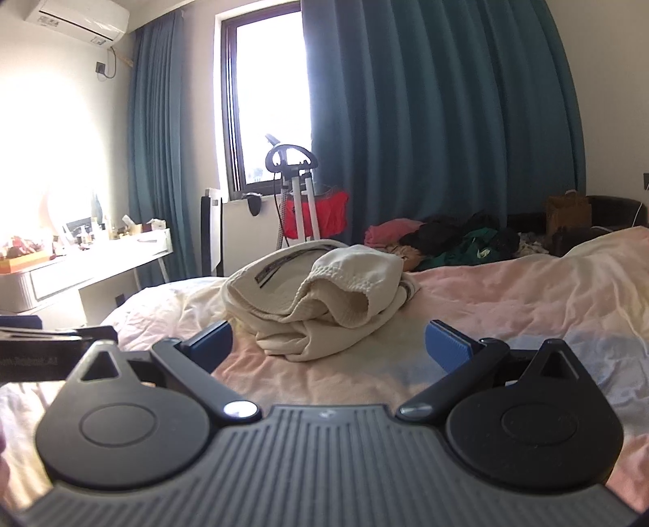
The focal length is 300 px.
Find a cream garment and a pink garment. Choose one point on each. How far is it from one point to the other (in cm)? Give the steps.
Cream garment: at (307, 300), depth ≈ 42.2 cm
Pink garment: at (388, 233), depth ≈ 147.8 cm
Offset across the image ≈ 36.6 cm
Depth offset = 147.8 − 42.2 = 105.6 cm
Distance = √(offset across the image² + depth offset²) = √(36.6² + 105.6²) = 111.8 cm
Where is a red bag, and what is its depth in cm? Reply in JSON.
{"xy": [329, 207], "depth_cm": 133.9}
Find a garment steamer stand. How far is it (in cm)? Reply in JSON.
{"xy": [291, 178], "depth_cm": 121.8}
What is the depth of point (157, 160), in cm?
193.0
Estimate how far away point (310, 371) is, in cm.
38.5
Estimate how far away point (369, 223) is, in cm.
171.5
